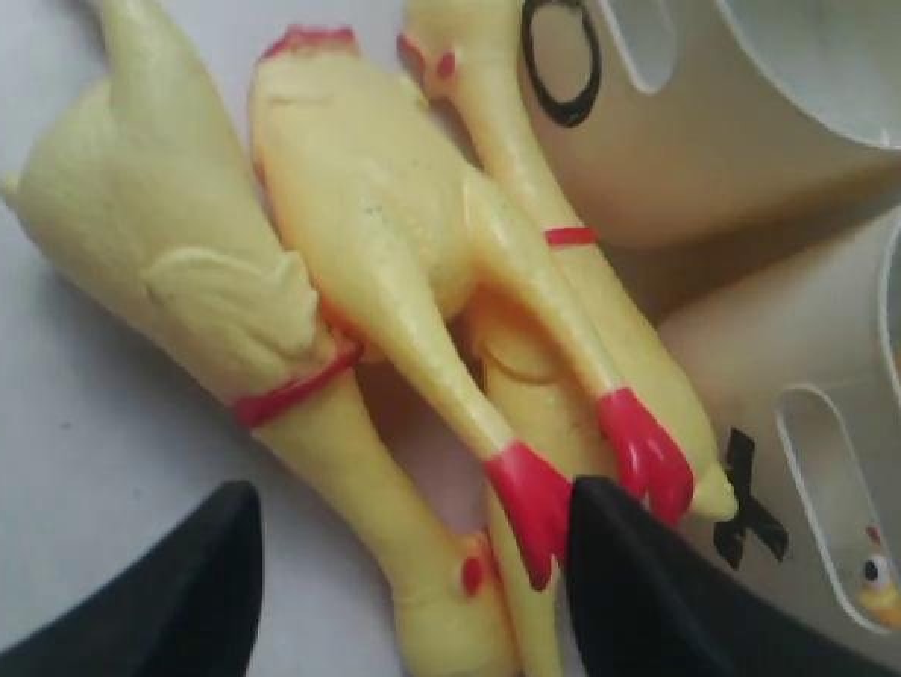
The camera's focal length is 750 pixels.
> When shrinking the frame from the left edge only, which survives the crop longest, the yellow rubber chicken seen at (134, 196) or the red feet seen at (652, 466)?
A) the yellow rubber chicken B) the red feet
B
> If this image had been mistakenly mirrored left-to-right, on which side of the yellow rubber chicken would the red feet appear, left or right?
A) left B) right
A
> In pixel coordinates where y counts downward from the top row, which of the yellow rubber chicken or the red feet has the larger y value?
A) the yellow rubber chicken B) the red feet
B
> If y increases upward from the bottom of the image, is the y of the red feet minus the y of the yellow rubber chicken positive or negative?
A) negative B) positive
A
